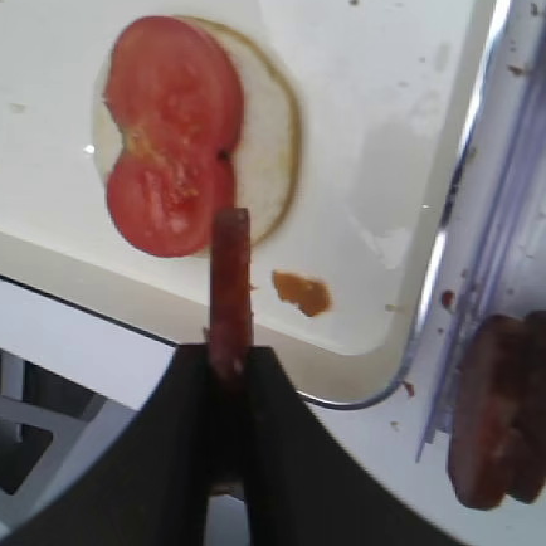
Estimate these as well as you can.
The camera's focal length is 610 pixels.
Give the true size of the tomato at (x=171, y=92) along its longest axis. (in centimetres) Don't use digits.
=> nine centimetres
